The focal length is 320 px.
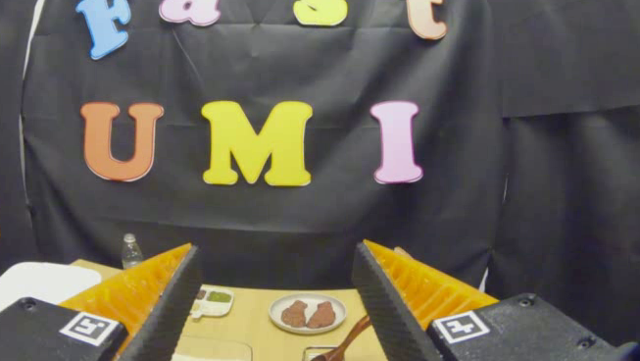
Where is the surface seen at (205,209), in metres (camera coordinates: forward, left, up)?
(1.016, 0.379, -0.120)

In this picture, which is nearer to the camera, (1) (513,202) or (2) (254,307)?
(2) (254,307)

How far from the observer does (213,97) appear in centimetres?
99.1

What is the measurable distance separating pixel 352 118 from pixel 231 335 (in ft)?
2.776

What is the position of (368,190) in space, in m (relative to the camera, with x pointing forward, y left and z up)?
(1.081, -0.165, -0.043)

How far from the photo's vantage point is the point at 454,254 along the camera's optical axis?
3.681ft

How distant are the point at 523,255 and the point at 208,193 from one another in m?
1.149

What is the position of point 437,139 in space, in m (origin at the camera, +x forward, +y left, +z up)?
(1.104, -0.437, 0.152)

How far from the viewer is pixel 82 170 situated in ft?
2.998

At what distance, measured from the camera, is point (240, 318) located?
0.764 metres

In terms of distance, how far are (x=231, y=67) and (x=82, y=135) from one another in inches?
24.79

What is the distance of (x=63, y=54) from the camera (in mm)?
843

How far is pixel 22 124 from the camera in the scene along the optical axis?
825mm

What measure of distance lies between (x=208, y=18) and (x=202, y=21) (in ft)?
0.084

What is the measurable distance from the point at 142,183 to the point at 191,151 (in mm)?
223

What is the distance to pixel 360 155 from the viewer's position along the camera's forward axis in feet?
3.516

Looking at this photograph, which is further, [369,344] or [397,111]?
[397,111]

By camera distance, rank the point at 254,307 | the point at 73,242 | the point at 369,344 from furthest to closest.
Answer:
the point at 73,242 → the point at 254,307 → the point at 369,344

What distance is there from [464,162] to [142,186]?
45.61 inches

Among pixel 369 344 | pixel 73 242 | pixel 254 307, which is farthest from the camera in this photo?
pixel 73 242

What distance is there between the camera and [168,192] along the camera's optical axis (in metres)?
0.990

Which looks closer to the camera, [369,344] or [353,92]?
[369,344]

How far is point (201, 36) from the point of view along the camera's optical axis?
0.964 m
